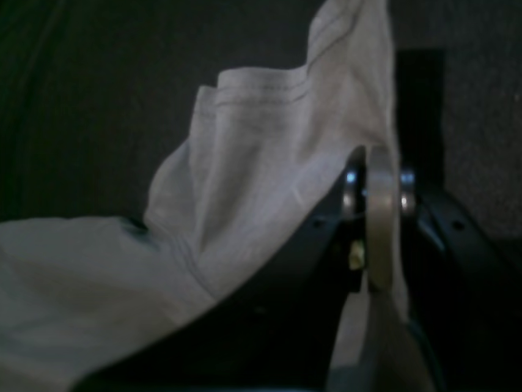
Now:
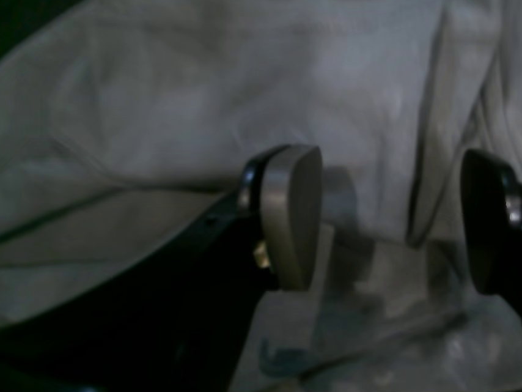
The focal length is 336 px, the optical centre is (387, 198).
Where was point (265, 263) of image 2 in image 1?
on the gripper
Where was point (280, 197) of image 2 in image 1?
moved
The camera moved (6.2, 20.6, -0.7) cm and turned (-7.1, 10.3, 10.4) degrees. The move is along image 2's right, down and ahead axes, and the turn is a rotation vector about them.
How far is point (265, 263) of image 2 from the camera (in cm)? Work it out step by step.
In image 1: it moves with the camera, so can't triangulate
Estimated depth: about 8.5 cm
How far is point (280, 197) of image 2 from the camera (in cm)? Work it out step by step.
In image 1: it moved, so can't triangulate
Estimated depth: about 8.0 cm
